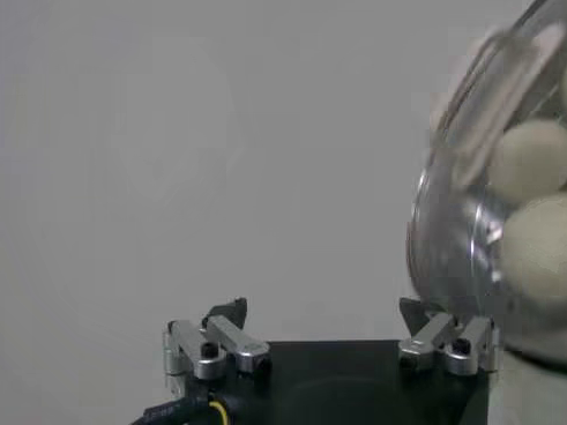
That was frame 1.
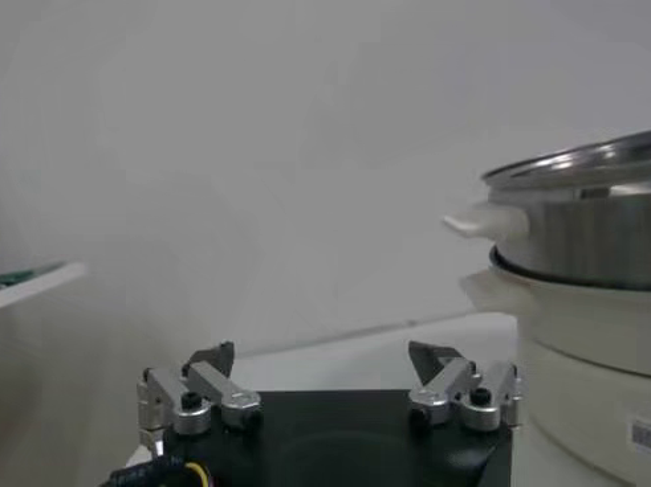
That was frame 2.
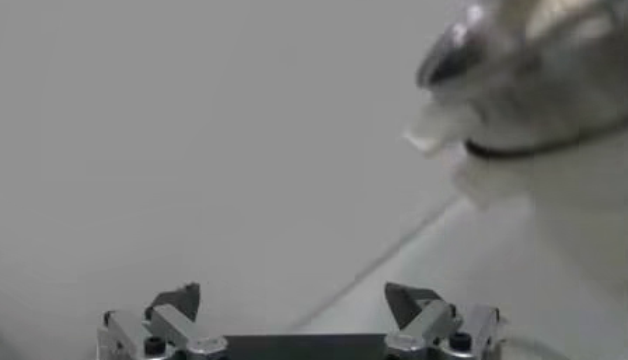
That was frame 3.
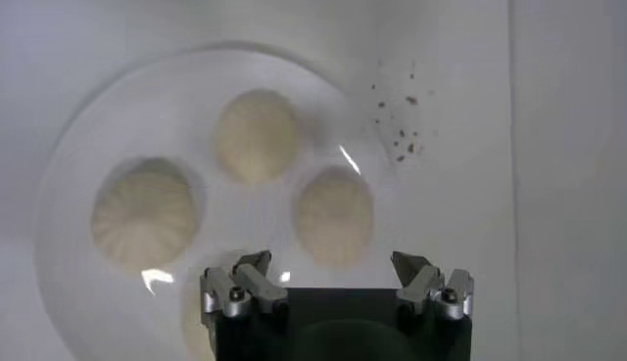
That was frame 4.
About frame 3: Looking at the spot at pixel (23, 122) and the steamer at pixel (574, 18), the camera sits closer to the steamer at pixel (574, 18).
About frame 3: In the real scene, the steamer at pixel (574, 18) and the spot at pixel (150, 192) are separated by 58.4 cm, point to point.
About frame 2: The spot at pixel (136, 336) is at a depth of 70.8 cm.
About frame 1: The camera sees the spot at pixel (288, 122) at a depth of 55.5 cm.
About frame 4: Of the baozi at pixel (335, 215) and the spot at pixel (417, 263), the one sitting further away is the baozi at pixel (335, 215).
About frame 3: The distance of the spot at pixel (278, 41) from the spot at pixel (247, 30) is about 4.6 cm.
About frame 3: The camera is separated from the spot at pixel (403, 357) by 15.5 cm.
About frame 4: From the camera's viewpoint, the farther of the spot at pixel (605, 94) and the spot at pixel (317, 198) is the spot at pixel (605, 94).
